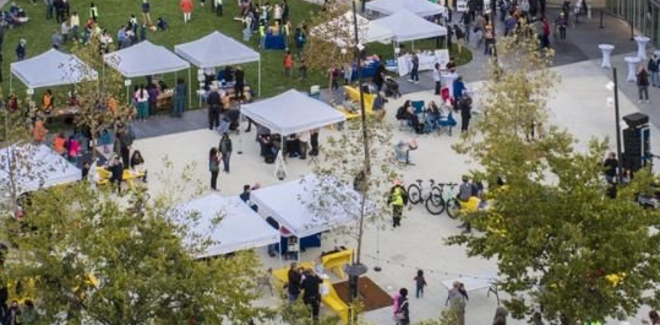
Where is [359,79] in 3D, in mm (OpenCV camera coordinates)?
(761, -2160, 36411)

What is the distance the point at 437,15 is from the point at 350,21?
232 inches

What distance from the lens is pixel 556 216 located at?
2089 cm

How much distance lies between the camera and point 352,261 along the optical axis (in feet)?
84.8

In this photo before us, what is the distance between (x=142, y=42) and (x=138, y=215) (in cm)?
1810

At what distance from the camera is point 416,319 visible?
78.5 feet

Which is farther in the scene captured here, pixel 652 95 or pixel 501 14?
pixel 501 14

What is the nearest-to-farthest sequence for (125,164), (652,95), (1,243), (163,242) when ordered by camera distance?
(163,242) → (1,243) → (125,164) → (652,95)

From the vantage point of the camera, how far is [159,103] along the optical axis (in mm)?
36104

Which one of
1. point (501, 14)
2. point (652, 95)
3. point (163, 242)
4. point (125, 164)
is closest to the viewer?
point (163, 242)

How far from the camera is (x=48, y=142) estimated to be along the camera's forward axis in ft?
106

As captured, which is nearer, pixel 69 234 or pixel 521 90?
pixel 69 234

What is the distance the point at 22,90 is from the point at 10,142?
11.2 metres

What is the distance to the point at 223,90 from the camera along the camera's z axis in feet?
120

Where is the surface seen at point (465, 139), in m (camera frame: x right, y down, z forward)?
(3.03, -0.52, 31.42)

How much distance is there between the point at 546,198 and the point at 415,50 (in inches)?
867

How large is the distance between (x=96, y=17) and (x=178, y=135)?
12.5m

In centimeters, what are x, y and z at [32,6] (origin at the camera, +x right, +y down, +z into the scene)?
(-1043, -545, 4900)

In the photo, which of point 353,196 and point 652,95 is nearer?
point 353,196

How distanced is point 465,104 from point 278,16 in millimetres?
12883

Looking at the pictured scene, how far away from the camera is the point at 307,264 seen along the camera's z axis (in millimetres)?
26071

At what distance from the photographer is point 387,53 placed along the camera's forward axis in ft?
142

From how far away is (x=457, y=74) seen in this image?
39.6m
